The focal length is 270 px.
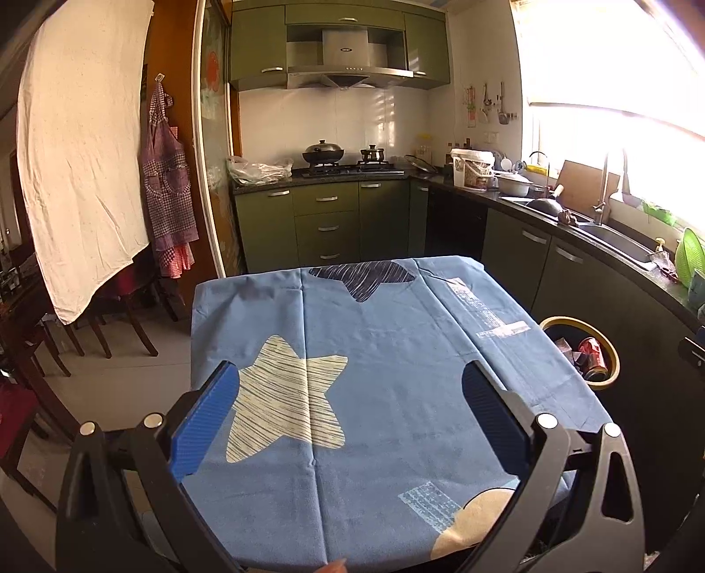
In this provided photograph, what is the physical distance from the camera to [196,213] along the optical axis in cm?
113.5

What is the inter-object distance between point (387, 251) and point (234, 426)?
1.96 meters

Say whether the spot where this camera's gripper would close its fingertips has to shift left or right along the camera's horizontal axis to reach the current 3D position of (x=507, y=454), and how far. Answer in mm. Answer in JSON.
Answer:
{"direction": "right", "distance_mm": 52}

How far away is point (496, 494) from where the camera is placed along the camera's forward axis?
0.19m

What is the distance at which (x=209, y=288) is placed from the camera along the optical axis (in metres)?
0.55

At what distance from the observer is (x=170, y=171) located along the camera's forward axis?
0.97 m

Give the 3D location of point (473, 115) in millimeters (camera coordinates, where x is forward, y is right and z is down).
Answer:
(1639, 964, -1354)

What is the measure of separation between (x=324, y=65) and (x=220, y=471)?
2.24m

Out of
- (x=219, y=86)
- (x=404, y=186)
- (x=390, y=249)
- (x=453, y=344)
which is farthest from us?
(x=390, y=249)

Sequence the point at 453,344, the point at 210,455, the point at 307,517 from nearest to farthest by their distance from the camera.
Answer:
the point at 307,517 → the point at 210,455 → the point at 453,344

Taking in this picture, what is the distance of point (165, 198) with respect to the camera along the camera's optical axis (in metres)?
1.01

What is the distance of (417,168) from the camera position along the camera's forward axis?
6.686 ft

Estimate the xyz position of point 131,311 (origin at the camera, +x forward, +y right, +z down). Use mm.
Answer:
(1203, -1273, 135)

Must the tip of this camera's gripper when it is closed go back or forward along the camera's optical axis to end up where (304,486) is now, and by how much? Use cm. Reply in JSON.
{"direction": "forward", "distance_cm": 9.0}

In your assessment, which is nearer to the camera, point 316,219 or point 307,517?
point 307,517

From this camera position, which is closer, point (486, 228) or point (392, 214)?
point (486, 228)

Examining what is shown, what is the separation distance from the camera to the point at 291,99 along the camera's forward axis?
1.83 m

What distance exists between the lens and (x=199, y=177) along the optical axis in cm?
105.0

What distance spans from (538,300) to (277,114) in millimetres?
2245

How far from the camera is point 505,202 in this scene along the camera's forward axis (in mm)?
1035

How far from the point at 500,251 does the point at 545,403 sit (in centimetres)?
97.4

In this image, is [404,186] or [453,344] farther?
[404,186]

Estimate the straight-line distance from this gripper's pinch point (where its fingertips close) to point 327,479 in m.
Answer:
0.19

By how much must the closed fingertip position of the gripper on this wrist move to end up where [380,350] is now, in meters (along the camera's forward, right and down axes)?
(0.272, 0.047, 0.059)

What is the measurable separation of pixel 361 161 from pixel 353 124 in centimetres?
39.3

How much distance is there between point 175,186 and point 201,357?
102.3 cm

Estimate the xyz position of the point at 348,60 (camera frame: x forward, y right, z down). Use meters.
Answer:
(1.506, -0.009, -1.723)
